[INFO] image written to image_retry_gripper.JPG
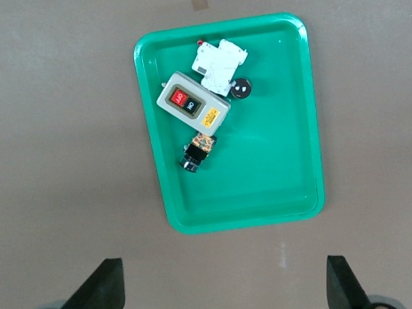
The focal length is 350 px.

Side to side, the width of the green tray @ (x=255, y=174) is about 26.2 cm.
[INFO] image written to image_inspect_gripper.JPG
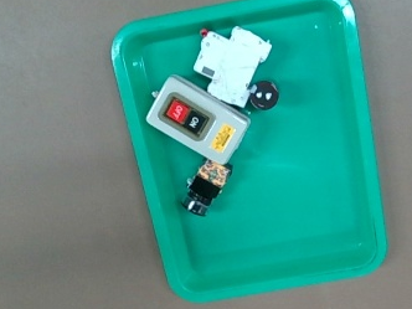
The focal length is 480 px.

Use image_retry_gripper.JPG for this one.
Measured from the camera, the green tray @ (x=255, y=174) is 58.4 cm away.
